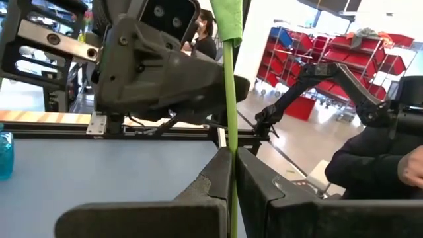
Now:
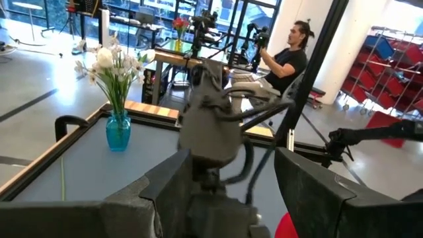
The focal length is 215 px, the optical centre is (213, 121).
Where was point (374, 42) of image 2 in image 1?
[277, 33]
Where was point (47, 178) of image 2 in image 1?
out of view
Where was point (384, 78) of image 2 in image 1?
[289, 63]
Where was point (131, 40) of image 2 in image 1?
hidden
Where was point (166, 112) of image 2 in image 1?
[73, 118]
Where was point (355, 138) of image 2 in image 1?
[278, 116]
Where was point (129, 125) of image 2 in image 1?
[10, 142]
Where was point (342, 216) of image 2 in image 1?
on the gripper
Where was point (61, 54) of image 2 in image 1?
out of view
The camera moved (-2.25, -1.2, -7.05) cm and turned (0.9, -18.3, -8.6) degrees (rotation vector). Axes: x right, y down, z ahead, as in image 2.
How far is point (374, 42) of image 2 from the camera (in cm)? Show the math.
In image 1: (277, 33)
Lens distortion: small
With the camera's turn undone = (277, 33) rotated by (-0.9, 18.3, 8.6) degrees = (377, 40)
Shift in x = 377 − 374 = 3 px, too small to triangulate
Estimated depth ≈ 413.7 cm
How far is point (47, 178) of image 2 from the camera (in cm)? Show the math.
In image 1: out of view, so can't triangulate
Estimated depth ≈ 52.0 cm
